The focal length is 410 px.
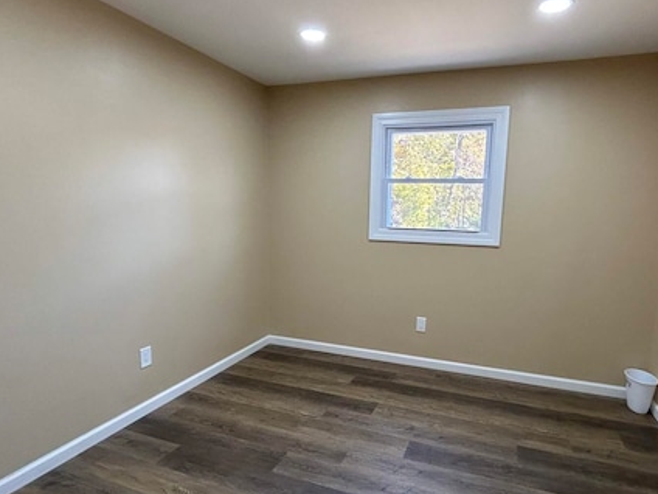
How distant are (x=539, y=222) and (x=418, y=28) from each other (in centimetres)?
158

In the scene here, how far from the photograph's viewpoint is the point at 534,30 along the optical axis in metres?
2.31

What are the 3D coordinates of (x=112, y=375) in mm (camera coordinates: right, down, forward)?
(-1246, 753, 2462)

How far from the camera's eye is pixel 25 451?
2033 mm

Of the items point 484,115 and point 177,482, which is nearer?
point 177,482

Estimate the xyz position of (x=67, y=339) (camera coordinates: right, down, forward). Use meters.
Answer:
(-1.34, 0.48, 2.21)

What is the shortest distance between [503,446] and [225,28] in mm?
2919

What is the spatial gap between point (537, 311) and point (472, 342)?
0.55 metres

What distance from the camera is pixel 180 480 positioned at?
79.9 inches

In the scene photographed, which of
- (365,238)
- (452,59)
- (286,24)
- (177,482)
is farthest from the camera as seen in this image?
(365,238)

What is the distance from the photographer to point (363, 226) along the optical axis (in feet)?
11.5

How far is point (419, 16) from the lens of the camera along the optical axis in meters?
2.22

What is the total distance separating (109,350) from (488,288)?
261 centimetres

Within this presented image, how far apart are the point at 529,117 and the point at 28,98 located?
2943 millimetres

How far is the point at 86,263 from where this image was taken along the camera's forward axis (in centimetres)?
228

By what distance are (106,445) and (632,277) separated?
3.48 m

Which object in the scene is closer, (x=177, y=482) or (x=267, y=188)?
(x=177, y=482)

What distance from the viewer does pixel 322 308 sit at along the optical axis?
3757 mm

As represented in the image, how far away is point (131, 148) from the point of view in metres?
2.50

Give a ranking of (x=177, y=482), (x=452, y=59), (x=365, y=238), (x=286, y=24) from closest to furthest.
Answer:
1. (x=177, y=482)
2. (x=286, y=24)
3. (x=452, y=59)
4. (x=365, y=238)

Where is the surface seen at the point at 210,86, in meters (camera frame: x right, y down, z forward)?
(-0.83, -1.14, 3.08)

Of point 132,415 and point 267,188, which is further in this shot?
point 267,188

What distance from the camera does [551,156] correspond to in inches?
112
